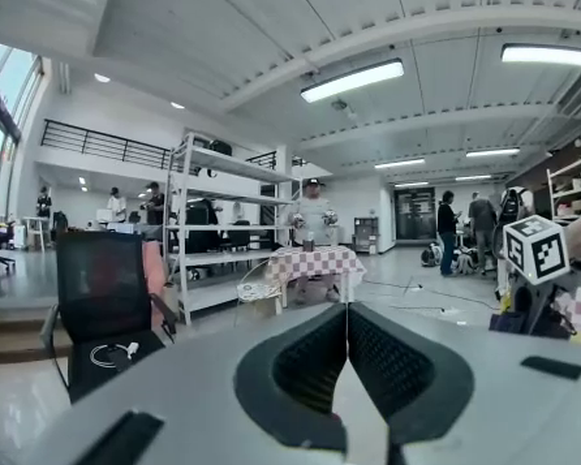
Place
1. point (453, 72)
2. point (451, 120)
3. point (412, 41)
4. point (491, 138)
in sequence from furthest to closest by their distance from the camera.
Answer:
point (491, 138), point (451, 120), point (453, 72), point (412, 41)

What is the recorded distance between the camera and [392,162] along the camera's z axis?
4092 millimetres

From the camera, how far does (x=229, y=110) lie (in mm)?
2650

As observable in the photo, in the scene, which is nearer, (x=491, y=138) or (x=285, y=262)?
(x=285, y=262)

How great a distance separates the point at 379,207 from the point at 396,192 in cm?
85.7

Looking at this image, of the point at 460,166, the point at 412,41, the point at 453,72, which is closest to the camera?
the point at 412,41

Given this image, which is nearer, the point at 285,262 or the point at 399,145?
the point at 285,262

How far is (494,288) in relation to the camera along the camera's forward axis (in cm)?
189.1

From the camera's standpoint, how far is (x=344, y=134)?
3421 millimetres

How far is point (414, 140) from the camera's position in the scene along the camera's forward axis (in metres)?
3.32

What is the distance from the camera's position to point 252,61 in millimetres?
1857

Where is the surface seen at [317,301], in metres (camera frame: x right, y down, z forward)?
(0.334, 0.945, 2.636)

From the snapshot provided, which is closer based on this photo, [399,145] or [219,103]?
[219,103]

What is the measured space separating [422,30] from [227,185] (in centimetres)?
583.2

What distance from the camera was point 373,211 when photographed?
17.813 ft

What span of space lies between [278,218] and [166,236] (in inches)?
75.19

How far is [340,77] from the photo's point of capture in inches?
62.84

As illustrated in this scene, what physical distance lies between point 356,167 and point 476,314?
14.703 ft

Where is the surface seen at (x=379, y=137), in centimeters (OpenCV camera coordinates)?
(177.2, -196.5, 343.5)

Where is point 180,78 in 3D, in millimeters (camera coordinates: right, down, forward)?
(-1607, -1941, 2123)

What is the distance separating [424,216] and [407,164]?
176.0 centimetres

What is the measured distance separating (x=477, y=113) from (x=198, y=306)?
4.76 m

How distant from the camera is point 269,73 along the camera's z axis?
199.3cm
